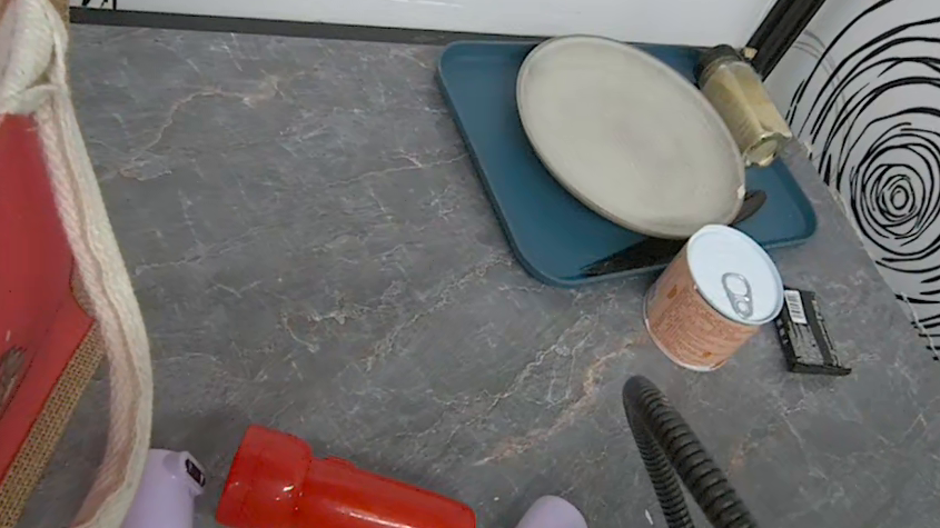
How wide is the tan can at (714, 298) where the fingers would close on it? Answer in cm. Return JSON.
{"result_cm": 6.8}
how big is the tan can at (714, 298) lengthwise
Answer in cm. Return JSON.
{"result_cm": 9.5}
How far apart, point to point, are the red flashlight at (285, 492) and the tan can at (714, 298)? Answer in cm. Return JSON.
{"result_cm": 28.5}
